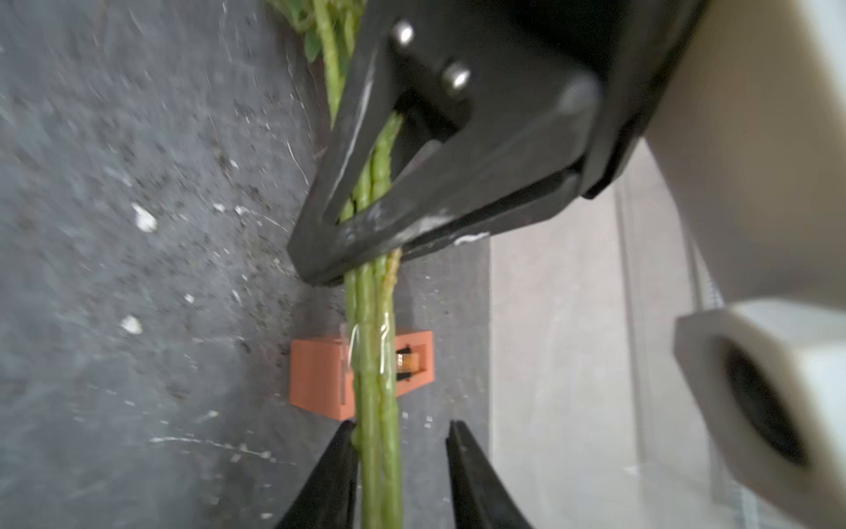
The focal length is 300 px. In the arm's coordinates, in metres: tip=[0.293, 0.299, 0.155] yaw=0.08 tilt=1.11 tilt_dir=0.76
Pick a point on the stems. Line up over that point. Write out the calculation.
Stems: at (371, 374)
Spot straight below the gripper: (205, 377)
Error right in the image ≈ -0.020 m, ignoring height (the point only appears right of the landing spot because of the viewpoint)
Error up in the image ≈ 0.021 m
Image right, in the arm's axes = (cos(yaw), sin(yaw)) = (cos(0.08), sin(0.08)) = (0.997, 0.080)
Image up, in the arm's axes = (-sin(yaw), cos(yaw)) = (-0.080, 0.997)
Move = error right × image right + error up × image up = -0.020 × (0.997, 0.080) + 0.021 × (-0.080, 0.997) = (-0.022, 0.019) m
New position = tip + move = (0.293, 0.299) + (-0.022, 0.019) = (0.271, 0.318) m
Length of the move = √((-0.022)² + 0.019²) = 0.029 m
Already lined up (within 0.02 m)? 0.029 ≥ 0.02, so no
